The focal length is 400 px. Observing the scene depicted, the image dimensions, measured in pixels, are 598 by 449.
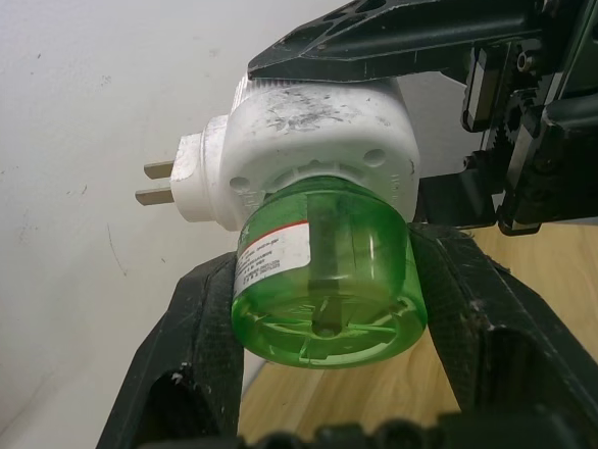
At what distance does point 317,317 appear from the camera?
8.1cm

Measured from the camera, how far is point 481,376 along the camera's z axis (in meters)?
0.066

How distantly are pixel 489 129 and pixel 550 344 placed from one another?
7.8 centimetres

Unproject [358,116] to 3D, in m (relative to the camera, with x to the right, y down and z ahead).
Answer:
(0.014, -0.024, 0.091)

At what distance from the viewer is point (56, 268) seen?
0.735 ft

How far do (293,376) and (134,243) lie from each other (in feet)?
0.663

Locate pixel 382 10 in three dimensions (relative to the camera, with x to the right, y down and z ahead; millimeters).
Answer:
(19, -49, 91)

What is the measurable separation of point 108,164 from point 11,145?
2.22 inches

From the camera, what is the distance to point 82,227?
0.770 ft

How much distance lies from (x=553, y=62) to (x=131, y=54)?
23.8 cm

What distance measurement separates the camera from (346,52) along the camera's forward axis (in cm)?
9.3

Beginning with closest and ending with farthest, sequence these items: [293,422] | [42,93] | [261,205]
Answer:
1. [261,205]
2. [42,93]
3. [293,422]

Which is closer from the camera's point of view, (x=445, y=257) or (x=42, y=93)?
(x=445, y=257)

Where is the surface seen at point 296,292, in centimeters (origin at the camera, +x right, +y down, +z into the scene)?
(-0.1, 1.3, 7.6)

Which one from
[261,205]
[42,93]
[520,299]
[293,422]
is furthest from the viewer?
[293,422]

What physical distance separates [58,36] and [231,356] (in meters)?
0.213

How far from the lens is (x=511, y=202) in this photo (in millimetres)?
117

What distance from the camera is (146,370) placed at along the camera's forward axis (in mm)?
63

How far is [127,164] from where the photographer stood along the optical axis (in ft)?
0.846

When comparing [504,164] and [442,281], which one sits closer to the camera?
[442,281]

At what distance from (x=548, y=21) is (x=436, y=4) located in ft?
0.079

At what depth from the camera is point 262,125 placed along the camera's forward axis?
3.67 inches

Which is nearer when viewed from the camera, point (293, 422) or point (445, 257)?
point (445, 257)
